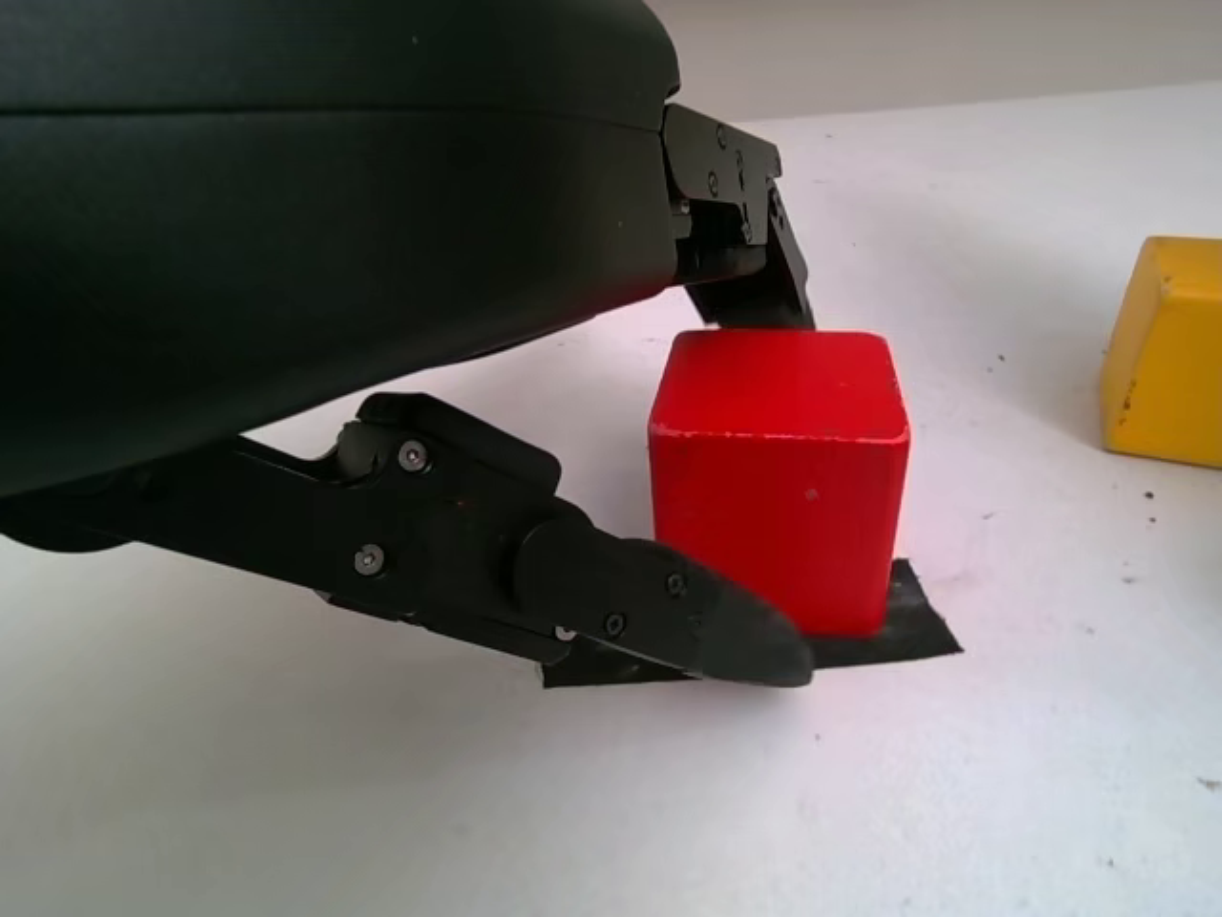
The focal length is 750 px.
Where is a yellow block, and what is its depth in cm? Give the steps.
Position in the image: (1159, 386)
Edge pixels: (1160, 237), (1160, 457)
Span in the image = 457 - 237 = 220 px
Actual span ≈ 5.7 cm
Distance = focal length · actual span / span in the image = 750 · 5.7 / 220 = 19.4 cm
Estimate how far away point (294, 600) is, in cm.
18.2
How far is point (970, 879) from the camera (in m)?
0.12
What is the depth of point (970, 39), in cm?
47.4
